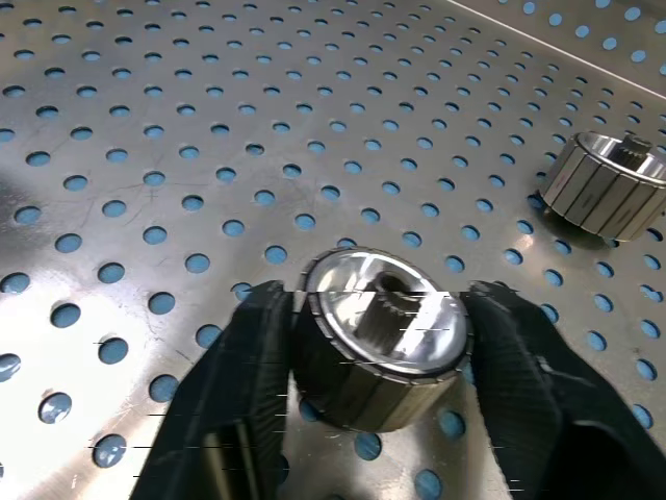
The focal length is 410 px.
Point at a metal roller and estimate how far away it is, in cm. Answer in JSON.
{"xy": [382, 343], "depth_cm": 8.3}
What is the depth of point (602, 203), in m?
0.14
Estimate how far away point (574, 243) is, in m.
0.15
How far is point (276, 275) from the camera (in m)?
0.12
